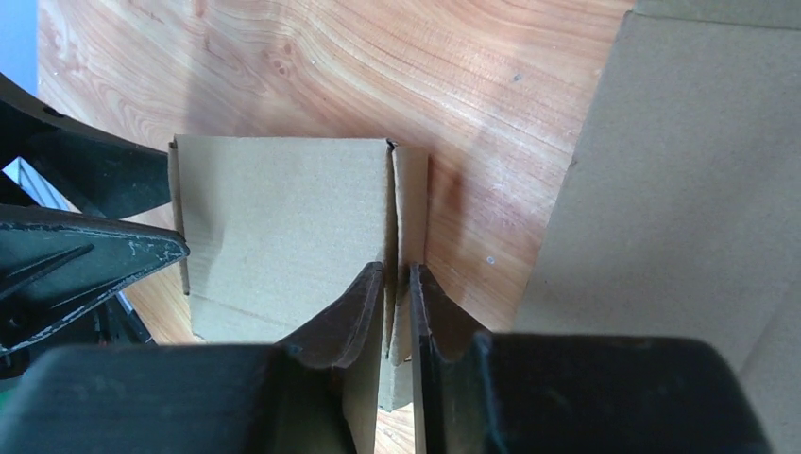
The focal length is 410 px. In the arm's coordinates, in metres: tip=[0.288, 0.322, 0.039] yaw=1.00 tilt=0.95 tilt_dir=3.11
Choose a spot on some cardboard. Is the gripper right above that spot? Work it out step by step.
Cardboard: at (669, 260)
Going straight down, the gripper lands at: (420, 262)
Error right in the picture ≈ 0.088 m
Error up in the picture ≈ 0.010 m
Picture right, in the arm's axes = (cos(yaw), sin(yaw)) = (cos(1.00), sin(1.00)) = (0.540, 0.841)
Picture up, in the arm's axes = (-sin(yaw), cos(yaw)) = (-0.841, 0.540)
Move = error right × picture right + error up × picture up = 0.088 × (0.540, 0.841) + 0.010 × (-0.841, 0.540) = (0.039, 0.079) m
Goal = tip + move = (0.288, 0.322) + (0.039, 0.079) = (0.327, 0.401) m
Distance to move = √(0.039² + 0.079²) = 0.088 m
Lined up (within 0.02 m)? 0.088 ≥ 0.02, so no
